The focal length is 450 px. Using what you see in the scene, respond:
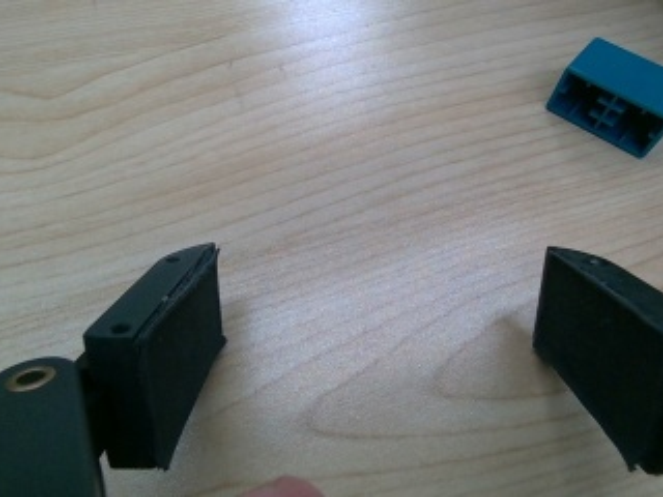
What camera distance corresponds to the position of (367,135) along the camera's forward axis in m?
0.133

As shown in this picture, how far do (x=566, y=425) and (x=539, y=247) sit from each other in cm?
4.3

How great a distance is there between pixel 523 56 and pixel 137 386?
6.00 inches

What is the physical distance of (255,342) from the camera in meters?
0.104

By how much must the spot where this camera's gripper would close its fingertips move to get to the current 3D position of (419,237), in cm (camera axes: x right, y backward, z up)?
(1.1, -0.3, 1.0)

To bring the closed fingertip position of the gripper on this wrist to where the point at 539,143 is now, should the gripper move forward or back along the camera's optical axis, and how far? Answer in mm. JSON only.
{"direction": "forward", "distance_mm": 18}

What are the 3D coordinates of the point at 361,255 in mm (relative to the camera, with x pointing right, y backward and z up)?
(8, -114, -2)

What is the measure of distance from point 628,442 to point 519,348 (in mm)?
36

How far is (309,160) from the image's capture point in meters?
0.129

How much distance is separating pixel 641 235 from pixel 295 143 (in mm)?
97

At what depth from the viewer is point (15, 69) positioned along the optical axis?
5.83 inches

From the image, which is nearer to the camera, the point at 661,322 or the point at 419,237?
the point at 661,322

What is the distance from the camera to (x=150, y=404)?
2.47 inches

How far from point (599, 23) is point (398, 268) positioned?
4.98 inches

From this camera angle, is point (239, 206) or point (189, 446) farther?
point (239, 206)

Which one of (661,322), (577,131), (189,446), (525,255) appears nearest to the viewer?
(661,322)

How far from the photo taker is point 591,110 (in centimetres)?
13.0

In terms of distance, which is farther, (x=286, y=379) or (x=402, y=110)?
(x=402, y=110)

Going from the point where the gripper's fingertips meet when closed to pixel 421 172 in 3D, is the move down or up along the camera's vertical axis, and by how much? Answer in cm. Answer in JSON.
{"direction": "up", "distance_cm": 2.9}

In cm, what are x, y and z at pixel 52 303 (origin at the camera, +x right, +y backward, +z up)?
(-6.7, -10.9, -1.3)

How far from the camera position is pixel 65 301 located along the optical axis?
0.357ft

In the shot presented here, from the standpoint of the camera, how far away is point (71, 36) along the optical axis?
0.515 feet

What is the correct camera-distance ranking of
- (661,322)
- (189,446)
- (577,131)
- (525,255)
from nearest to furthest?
(661,322) → (189,446) → (525,255) → (577,131)

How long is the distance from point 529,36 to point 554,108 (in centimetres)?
3.7

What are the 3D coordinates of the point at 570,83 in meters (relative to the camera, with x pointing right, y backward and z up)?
(0.070, -0.129, 0.048)

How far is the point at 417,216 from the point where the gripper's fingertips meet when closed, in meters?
0.021

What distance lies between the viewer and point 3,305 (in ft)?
0.355
